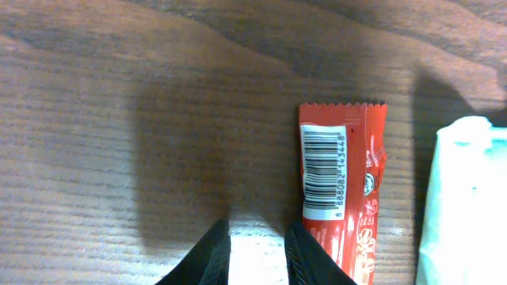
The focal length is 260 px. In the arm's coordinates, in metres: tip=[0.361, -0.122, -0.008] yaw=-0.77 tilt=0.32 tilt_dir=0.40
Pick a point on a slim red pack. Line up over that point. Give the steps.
Slim red pack: at (342, 127)
Spot straight below the gripper: (252, 231)
Error right in the image ≈ 0.029 m
Error up in the image ≈ 0.041 m
Image right, in the arm's axes = (cos(yaw), sin(yaw)) = (cos(-0.77), sin(-0.77)) = (0.718, -0.696)
Image up, in the arm's axes = (-sin(yaw), cos(yaw)) = (0.696, 0.718)
Move = error right · image right + error up · image up = 0.029 · (0.718, -0.696) + 0.041 · (0.696, 0.718) = (0.049, 0.009) m
Target = tip + move = (0.361, -0.122) + (0.049, 0.009) = (0.410, -0.113) m
Length of the move = √(0.049² + 0.009²) = 0.050 m
Lined up to begin with (within 0.02 m)? 0.050 ≥ 0.02, so no
